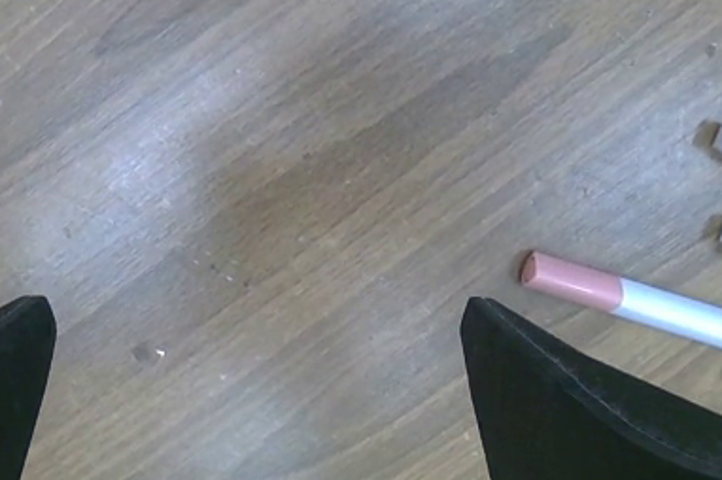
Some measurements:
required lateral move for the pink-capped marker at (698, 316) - Right.
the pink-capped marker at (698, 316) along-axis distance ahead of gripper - 5.1 centimetres.
